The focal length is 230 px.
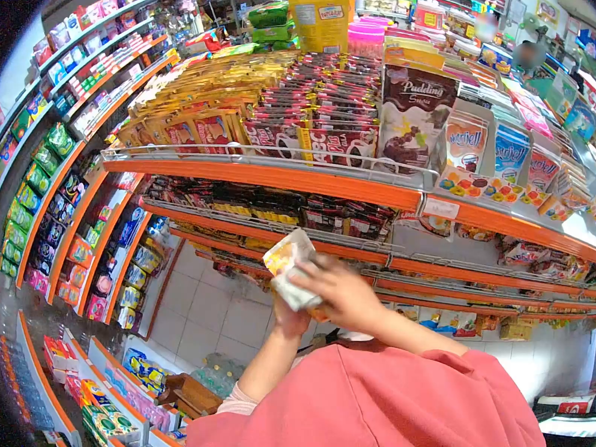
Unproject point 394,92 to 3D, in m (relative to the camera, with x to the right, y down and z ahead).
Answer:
(0.110, -0.157, 0.223)

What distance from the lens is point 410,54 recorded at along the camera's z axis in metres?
0.250

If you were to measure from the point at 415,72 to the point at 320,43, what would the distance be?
41.4 centimetres

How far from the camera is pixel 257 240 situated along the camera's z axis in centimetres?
71.7

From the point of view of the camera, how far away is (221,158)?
38.8cm

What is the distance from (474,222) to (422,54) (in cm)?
29.0

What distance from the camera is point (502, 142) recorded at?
0.748ft

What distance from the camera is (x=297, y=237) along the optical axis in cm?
43.1

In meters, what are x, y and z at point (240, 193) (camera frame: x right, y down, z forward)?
(-0.141, -0.074, 0.547)

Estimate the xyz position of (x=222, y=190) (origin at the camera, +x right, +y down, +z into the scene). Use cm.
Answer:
(-19.3, -8.5, 56.0)

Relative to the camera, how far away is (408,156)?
287 millimetres

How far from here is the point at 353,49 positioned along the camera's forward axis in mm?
471

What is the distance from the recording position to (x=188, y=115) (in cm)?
34.5

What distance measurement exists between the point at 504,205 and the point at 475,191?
0.080m

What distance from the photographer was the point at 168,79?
0.538m
